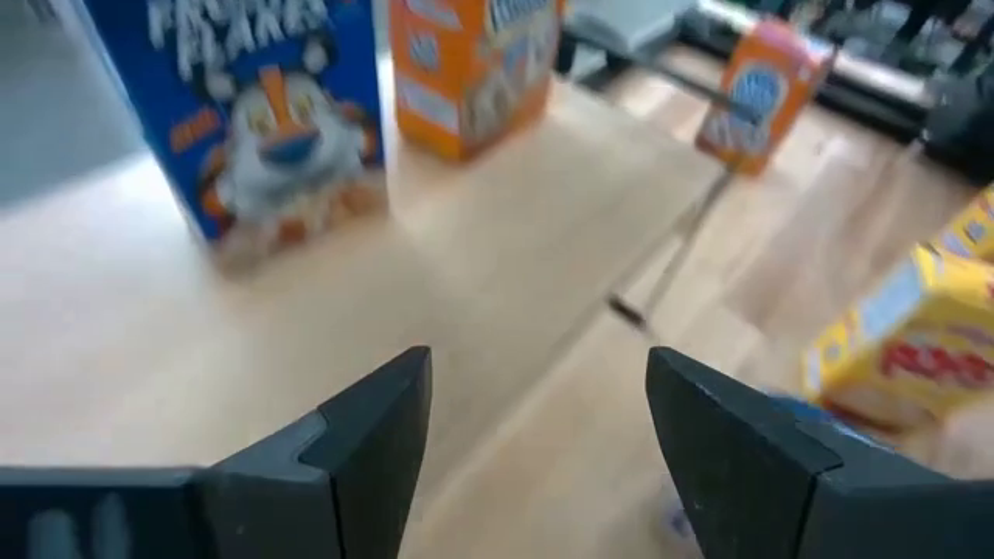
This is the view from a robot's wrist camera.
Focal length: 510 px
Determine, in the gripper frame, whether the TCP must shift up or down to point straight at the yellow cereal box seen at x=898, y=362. down
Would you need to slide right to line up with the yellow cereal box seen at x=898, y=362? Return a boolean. true
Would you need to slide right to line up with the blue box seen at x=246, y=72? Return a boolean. false
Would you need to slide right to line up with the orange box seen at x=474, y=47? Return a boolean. false
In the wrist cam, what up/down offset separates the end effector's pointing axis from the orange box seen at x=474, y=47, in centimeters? up 7.5 cm
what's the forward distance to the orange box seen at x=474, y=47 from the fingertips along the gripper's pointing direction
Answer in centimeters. roughly 11.9 cm
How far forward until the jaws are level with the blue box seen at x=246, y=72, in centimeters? roughly 5.7 cm
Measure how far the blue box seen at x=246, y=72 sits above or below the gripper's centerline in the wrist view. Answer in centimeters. up 6.3 cm
